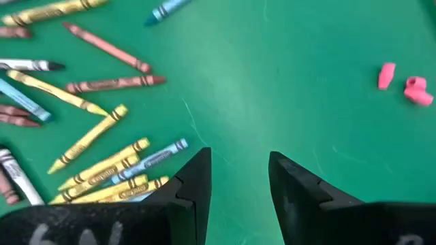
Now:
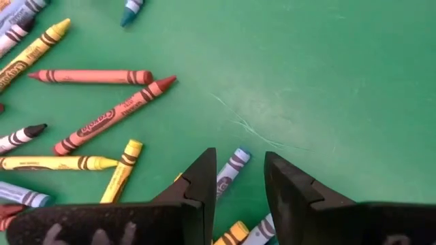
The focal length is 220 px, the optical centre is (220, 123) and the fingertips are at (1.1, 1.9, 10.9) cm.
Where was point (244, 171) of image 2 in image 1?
[181, 151]
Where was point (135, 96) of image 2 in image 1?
[135, 79]
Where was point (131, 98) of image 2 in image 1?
[132, 78]
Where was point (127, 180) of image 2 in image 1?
[110, 127]
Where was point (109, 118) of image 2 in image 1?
[113, 85]
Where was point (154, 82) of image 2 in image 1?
[151, 75]
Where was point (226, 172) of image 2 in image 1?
[171, 148]
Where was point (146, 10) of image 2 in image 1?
[166, 21]
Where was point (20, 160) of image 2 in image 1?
[38, 83]
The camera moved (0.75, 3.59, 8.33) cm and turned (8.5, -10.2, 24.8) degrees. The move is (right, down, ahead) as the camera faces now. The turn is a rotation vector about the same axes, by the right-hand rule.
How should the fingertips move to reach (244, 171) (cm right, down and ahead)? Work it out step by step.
In image 1: (181, 151)
Lens distortion: small
Without the rotation = (181, 151) rotated by (-8.5, 10.2, -24.8) degrees = (242, 190)
Disparity in y = 190 - 171 = 19 px
Pixels from centre = 190 - 123 = 67 px
Depth = (focal length · move down - pixels from centre · move ahead) / disparity = (220 · 3.59 - 67 · 8.33) / 19 = (789.8 - 558.11) / 19 = 231.69 / 19 = 12.2 cm
Right of the camera = (x - centre x) · depth / focal length = (244 - 220) · 12.2 / 220 = 1.3 cm
Down from the camera = (y - centre y) · depth / focal length = (171 - 123) · 12.2 / 220 = 2.7 cm
Offset = (right, down, depth) - fingertips = (1.3, 2.7, 12.2) - (1.1, 1.9, 10.9) = (0.2, 0.8, 1.3) cm
Would closing now pinch that exact spot? maybe
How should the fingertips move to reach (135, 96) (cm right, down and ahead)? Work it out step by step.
In image 1: (135, 79)
Lens distortion: small
Without the rotation = (135, 79) rotated by (-8.5, 10.2, -24.8) degrees = (174, 142)
Disparity in y = 142 - 96 = 46 px
Pixels from centre = 142 - 123 = 19 px
Depth = (focal length · move down - pixels from centre · move ahead) / disparity = (220 · 3.59 - 19 · 8.33) / 46 = (789.8 - 158.27) / 46 = 631.53 / 46 = 13.7 cm
Right of the camera = (x - centre x) · depth / focal length = (135 - 220) · 13.7 / 220 = -5.3 cm
Down from the camera = (y - centre y) · depth / focal length = (96 - 123) · 13.7 / 220 = -1.7 cm
Offset = (right, down, depth) - fingertips = (-5.3, -1.7, 13.7) - (1.1, 1.9, 10.9) = (-6.4, -3.6, 2.8) cm
Would closing now pinch that exact spot? no
